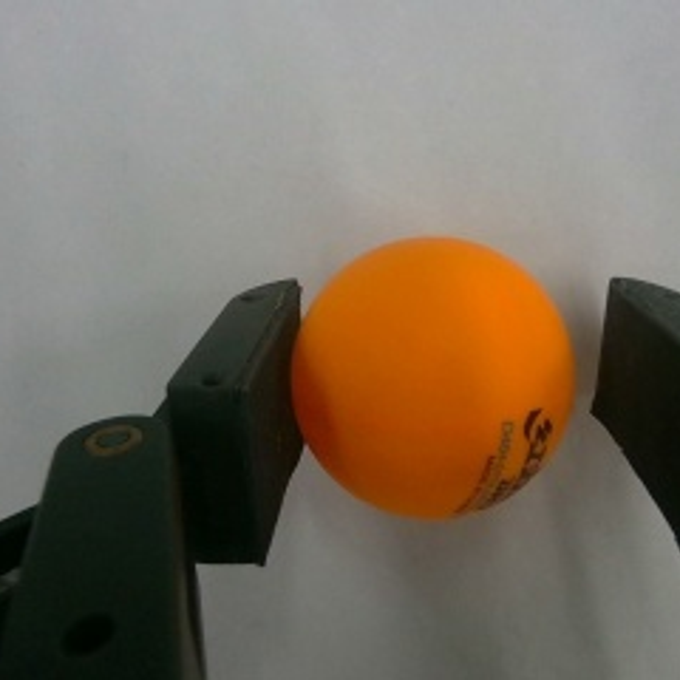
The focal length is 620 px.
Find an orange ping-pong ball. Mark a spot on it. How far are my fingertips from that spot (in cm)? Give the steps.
Where the fingertips would meet: at (458, 375), depth ≈ 11.2 cm
Orange ping-pong ball: at (434, 375), depth ≈ 7.4 cm
Forward = object depth − fingertip depth = 7.4 − 11.2 = -3.8 cm
Right of the fingertips ≈ -0.6 cm
Down from the fingertips ≈ -0.2 cm
Straight-line distance = √(forward² + right² + down²) = √((-3.8)² + (-0.6)² + (-0.2)²) = 3.9 cm
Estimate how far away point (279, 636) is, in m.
0.107
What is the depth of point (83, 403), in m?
0.109
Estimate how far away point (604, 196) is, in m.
0.111
